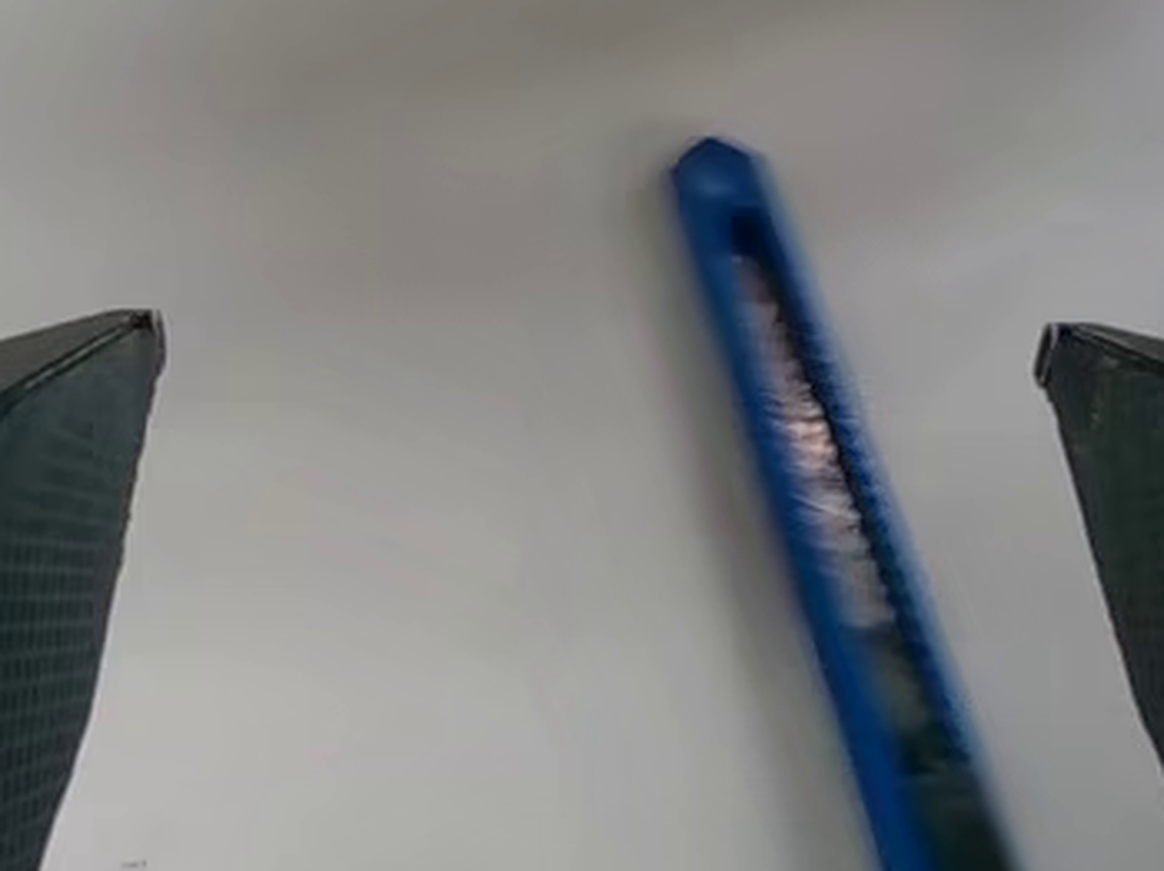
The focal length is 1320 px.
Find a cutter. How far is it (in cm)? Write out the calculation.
Location: (836, 536)
Edges: (806, 634), (922, 593)
Size in pixels = sqrt((922 - 806)^2 + (634 - 593)^2) = 123 px
Physical size: about 1.4 cm
Distance from the camera = focal length * physical size / size in pixels = 1320 * 1.4 / 123 = 15.0 cm
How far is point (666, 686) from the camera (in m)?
0.14
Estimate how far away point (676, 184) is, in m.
0.16
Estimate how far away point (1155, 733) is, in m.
0.09
